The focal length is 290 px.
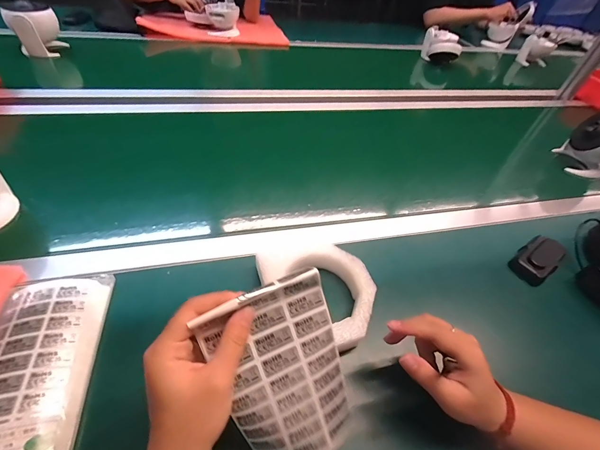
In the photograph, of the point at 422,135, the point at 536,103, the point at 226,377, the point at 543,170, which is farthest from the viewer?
the point at 422,135

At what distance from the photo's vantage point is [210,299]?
22.1 centimetres

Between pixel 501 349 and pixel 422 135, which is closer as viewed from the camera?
pixel 501 349

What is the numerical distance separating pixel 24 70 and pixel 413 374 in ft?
4.796

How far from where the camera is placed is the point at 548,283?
0.445 metres

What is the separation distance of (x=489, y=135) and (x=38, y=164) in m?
1.428

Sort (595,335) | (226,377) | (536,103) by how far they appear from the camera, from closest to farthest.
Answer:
(226,377), (595,335), (536,103)

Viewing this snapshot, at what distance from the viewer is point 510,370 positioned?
0.452 m

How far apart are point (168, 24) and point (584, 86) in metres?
1.459

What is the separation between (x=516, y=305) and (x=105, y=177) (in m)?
0.936

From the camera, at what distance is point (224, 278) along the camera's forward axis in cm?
39.9

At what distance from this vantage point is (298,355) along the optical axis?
247 millimetres

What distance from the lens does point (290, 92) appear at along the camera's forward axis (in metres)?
0.783

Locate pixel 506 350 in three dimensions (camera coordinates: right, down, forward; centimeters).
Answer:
(32.6, 19.9, 45.7)

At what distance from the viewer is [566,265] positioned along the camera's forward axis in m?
0.465

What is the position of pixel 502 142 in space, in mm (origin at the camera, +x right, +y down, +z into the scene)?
(787, -321, 1122)

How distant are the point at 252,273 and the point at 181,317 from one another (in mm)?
190

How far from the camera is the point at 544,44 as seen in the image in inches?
47.15

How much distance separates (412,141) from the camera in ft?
4.583

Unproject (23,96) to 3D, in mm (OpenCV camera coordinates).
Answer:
(-659, -307, 689)

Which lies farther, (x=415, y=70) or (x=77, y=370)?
(x=415, y=70)

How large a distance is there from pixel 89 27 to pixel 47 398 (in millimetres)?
1272

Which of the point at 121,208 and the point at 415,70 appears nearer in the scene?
the point at 121,208
